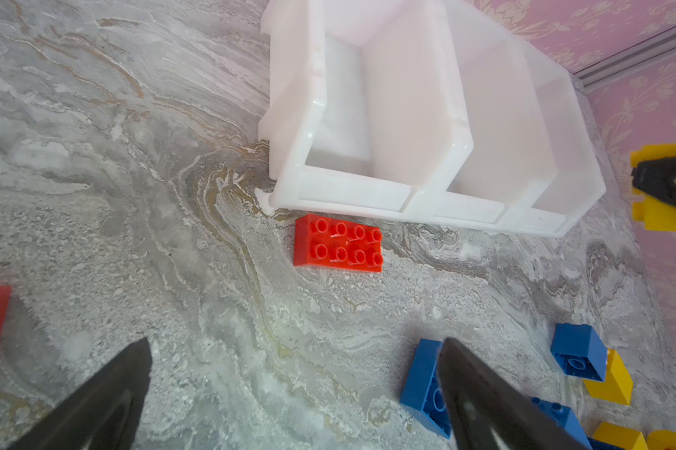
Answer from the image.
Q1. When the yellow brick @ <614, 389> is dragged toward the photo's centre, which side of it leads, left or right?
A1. left

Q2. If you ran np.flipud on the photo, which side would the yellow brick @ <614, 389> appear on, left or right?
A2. right

